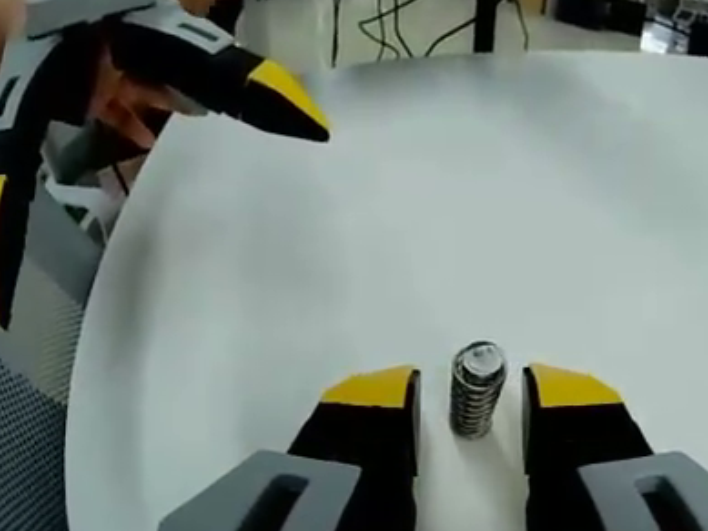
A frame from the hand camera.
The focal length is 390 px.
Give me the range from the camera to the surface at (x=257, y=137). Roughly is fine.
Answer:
0.34m.
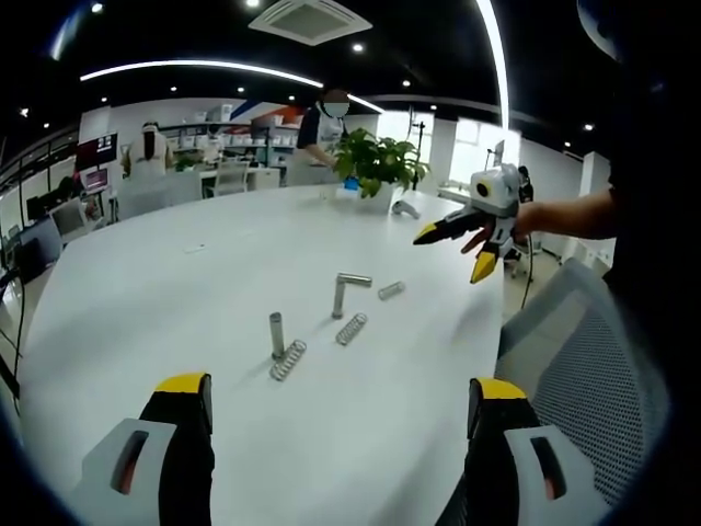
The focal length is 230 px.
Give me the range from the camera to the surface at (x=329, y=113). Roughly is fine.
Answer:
1.27m.
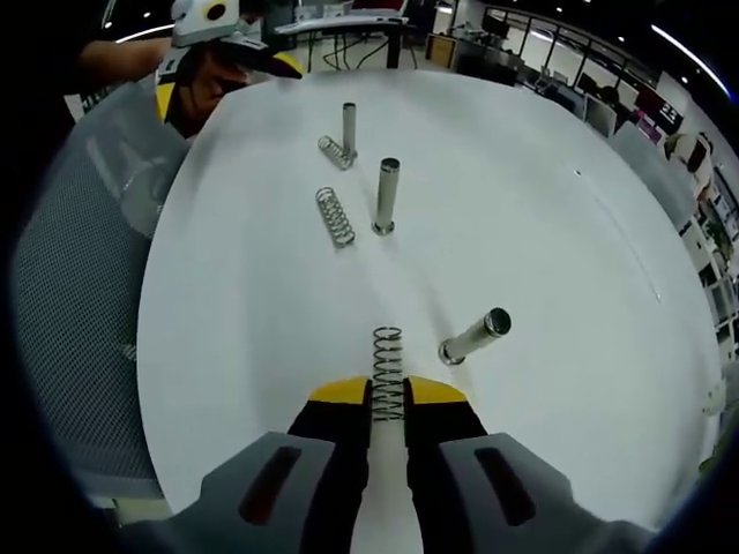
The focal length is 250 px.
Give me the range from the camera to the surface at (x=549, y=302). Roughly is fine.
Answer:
0.16m.
